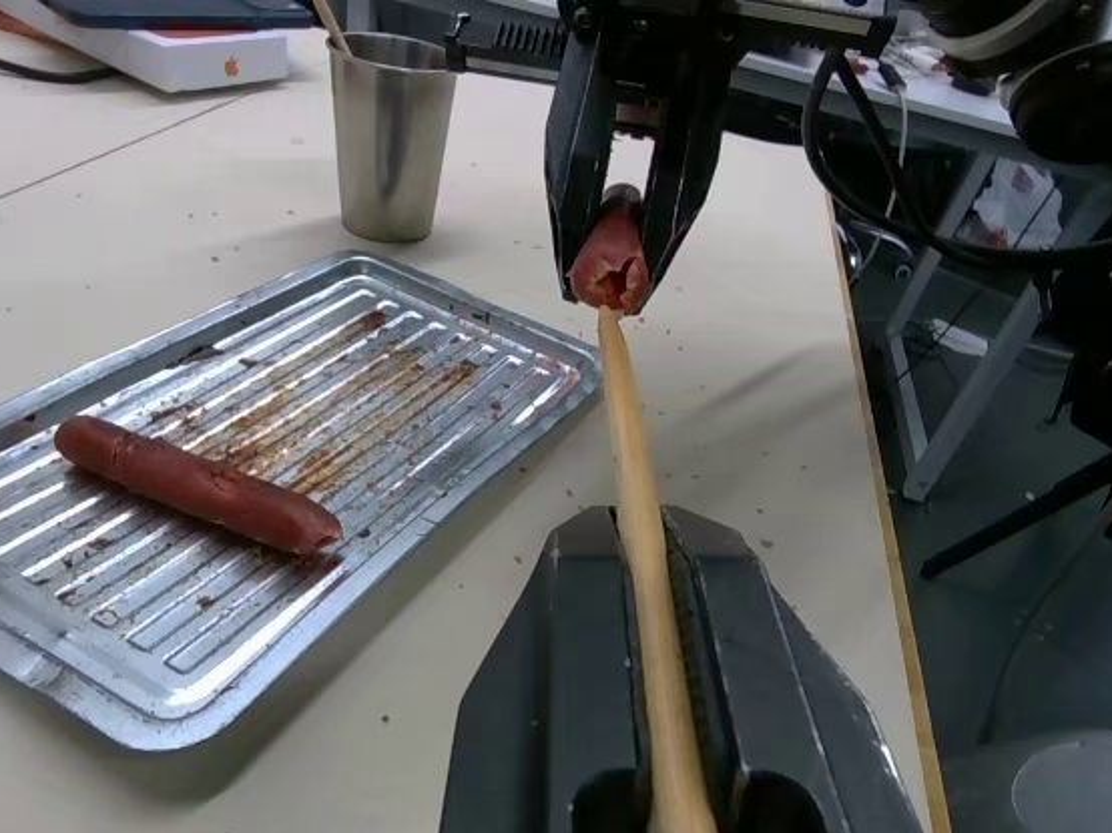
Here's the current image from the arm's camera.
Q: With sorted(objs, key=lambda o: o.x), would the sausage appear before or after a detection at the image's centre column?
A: before
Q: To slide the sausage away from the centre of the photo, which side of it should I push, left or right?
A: right
